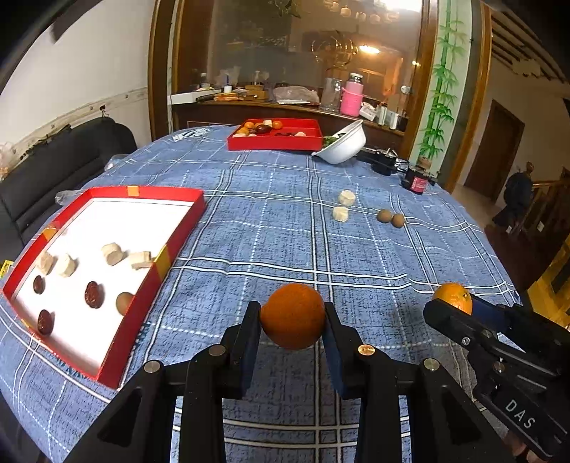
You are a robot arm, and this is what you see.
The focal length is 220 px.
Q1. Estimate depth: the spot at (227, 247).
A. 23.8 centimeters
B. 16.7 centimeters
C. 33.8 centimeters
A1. A

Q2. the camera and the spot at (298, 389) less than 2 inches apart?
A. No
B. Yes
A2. A

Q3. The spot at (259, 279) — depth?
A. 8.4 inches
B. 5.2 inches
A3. A

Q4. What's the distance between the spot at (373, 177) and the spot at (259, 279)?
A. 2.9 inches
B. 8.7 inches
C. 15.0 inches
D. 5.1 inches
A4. C

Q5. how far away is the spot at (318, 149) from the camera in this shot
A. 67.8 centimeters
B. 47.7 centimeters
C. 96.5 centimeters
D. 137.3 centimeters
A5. B

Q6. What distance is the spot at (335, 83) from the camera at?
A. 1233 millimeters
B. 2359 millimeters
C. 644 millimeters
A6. C

